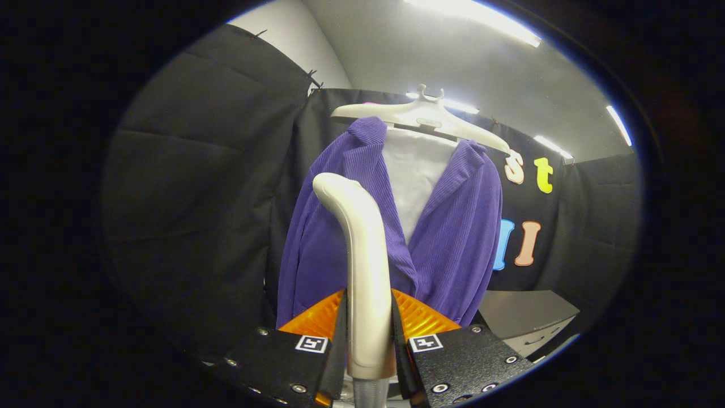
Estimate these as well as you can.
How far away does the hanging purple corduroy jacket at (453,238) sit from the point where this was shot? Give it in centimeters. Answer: ~25.4 cm
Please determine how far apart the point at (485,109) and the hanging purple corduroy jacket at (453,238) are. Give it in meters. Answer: ~3.127 m
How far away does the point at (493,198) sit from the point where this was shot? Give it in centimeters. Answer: ~26.5 cm
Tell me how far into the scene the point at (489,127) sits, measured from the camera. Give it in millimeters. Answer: ~819 mm
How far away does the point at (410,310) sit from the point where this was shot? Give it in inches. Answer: ~3.9 in
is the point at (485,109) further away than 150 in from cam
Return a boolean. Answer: false
